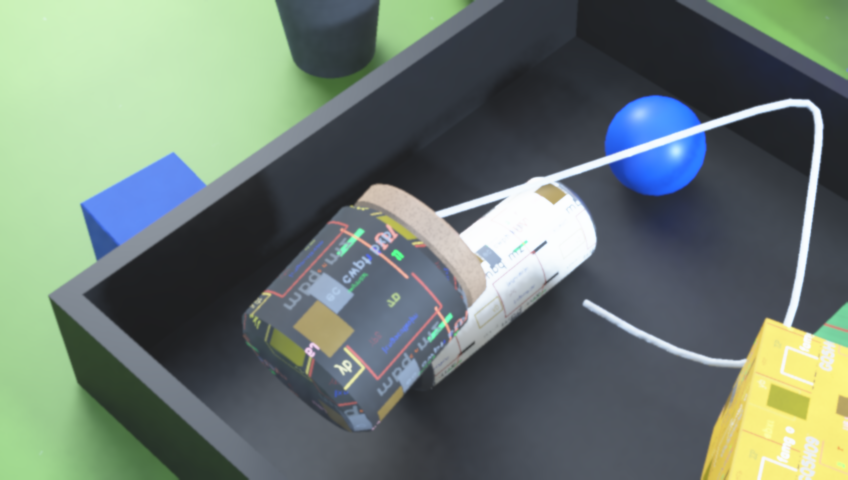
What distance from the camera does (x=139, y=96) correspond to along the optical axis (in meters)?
0.974

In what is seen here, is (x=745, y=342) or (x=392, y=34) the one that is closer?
(x=745, y=342)

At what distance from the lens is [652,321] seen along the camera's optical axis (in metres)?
0.842

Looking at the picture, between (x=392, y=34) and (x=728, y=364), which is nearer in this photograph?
(x=728, y=364)

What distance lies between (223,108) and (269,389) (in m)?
0.221

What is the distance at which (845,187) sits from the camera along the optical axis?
890mm

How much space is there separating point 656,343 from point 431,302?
0.138 m

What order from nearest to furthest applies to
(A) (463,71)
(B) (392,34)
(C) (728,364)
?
1. (C) (728,364)
2. (A) (463,71)
3. (B) (392,34)

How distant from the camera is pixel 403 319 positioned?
704 millimetres

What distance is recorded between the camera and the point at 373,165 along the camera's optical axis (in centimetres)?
90.3

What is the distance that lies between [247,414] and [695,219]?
28.0cm

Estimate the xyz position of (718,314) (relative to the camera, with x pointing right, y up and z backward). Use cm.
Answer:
(16.0, -4.1, -84.4)

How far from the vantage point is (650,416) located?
80.1 cm

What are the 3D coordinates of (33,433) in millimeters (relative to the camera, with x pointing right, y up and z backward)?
(-204, -101, -809)

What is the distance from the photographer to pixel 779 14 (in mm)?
1007

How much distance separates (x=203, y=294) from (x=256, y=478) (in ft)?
0.572

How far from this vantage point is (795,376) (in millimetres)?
685
